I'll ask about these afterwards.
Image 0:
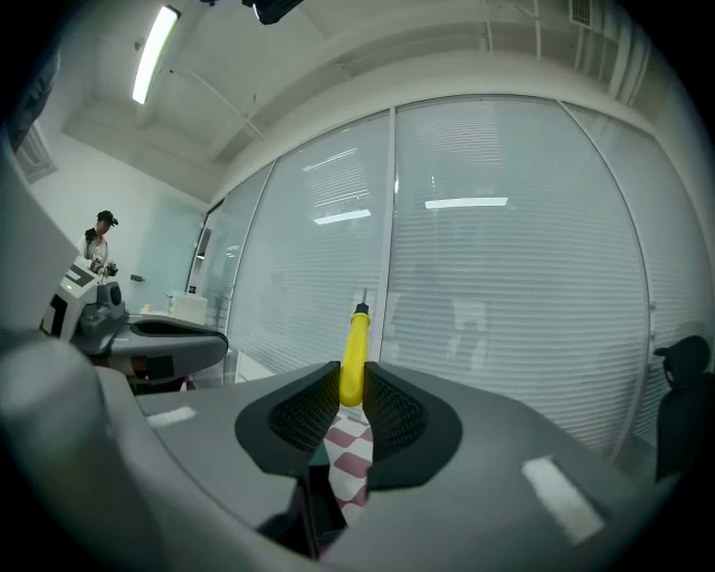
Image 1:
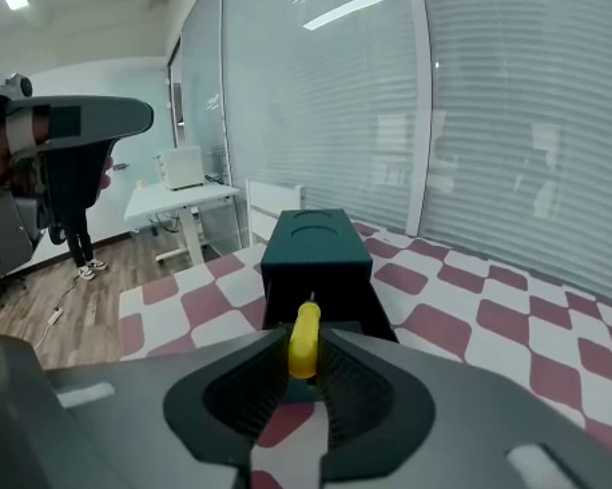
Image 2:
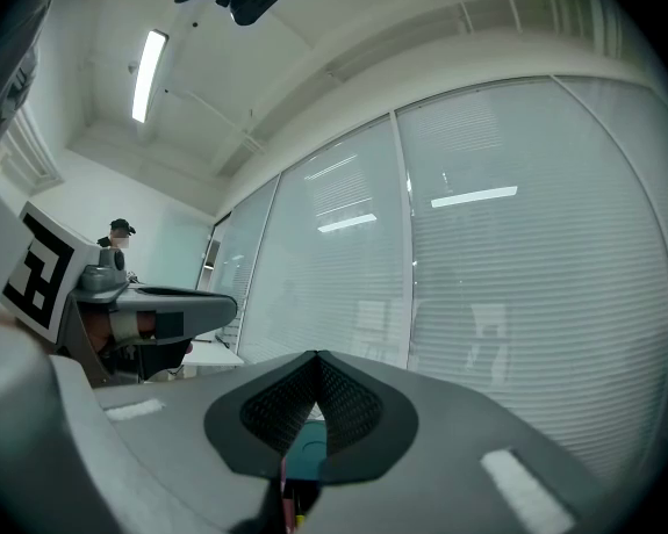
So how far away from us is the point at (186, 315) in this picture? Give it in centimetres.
Close to 9.9 cm.
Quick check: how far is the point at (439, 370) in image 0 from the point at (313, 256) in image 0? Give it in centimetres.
Around 65.5 cm, point to point.
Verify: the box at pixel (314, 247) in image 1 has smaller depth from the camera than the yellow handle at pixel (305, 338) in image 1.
No.
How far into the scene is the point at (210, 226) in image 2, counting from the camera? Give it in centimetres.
About 262.8 cm.
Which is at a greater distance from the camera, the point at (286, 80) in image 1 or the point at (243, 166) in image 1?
The point at (243, 166) in image 1 is further away.
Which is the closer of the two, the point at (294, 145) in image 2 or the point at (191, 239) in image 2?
The point at (294, 145) in image 2 is in front.
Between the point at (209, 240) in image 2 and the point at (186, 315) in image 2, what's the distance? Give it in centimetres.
It comes to 327.8 cm.
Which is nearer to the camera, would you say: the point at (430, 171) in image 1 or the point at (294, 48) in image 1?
The point at (430, 171) in image 1 is nearer.
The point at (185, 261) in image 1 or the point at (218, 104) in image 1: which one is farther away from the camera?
It would be the point at (185, 261) in image 1.
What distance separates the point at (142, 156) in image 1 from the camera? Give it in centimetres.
The point at (142, 156) in image 1 sits about 216.1 cm away.
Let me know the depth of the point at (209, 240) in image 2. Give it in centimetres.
Roughly 260.9 cm.
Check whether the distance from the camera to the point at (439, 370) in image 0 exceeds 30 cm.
Yes.
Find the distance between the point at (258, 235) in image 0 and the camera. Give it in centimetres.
Roughly 103.1 cm.
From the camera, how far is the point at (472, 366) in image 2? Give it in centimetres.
38.9 cm or so.
